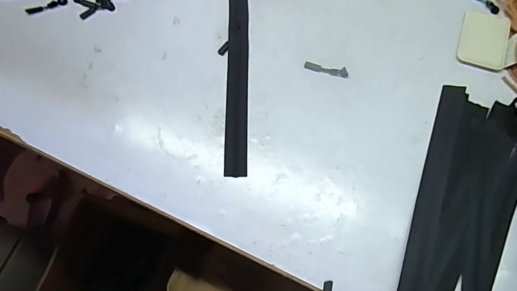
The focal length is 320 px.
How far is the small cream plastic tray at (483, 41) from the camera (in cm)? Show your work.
Opposite edges: (489, 14), (478, 67)
Actual span ≈ 8.4 cm
Apparent span = √((489 - 478)² + (67 - 14)²) = 54 px
Distance = focal length × actual span / apparent span = 320 × 8.4 / 54 = 49.8 cm
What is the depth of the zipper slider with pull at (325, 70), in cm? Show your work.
Opposite edges: (304, 64), (348, 73)
Actual span ≈ 6.6 cm
Apparent span = √((348 - 304)² + (73 - 64)²) = 45 px
Distance = focal length × actual span / apparent span = 320 × 6.6 / 45 = 46.9 cm
